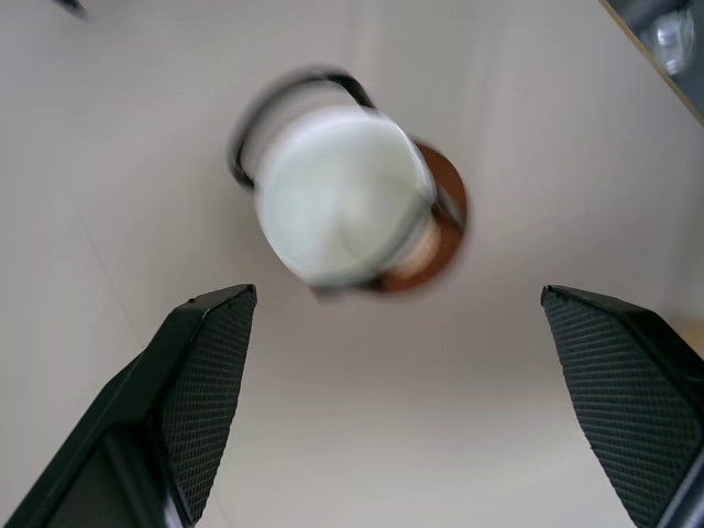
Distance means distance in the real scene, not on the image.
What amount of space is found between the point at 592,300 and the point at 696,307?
20.3 cm

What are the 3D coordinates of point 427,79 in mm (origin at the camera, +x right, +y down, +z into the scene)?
(48, -121, 277)

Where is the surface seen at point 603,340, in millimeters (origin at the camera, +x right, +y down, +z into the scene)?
(47, 14, 80)

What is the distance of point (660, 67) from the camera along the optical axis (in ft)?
0.790

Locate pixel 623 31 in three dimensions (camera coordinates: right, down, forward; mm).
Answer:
(155, -136, 245)

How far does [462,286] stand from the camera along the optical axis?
10.57 inches

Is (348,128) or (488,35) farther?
(488,35)

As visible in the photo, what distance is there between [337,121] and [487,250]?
0.125 meters

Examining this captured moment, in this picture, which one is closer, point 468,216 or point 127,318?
point 468,216

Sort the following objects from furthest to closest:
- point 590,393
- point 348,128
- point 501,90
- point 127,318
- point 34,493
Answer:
point 127,318
point 501,90
point 348,128
point 590,393
point 34,493

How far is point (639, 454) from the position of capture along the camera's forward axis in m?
0.070

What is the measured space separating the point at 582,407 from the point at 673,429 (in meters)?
0.026

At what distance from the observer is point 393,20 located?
284 millimetres

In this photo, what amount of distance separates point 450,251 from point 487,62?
0.120 meters

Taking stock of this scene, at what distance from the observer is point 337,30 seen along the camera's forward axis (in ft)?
0.966

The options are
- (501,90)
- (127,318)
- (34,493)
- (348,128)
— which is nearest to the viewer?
(34,493)

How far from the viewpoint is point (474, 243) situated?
0.268 meters

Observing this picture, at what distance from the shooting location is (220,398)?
80 mm

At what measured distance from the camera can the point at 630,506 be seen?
0.239ft

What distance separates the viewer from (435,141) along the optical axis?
276 mm

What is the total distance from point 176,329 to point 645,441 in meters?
0.078

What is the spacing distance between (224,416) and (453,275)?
20.8 cm

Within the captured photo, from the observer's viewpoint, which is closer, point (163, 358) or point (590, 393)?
point (163, 358)
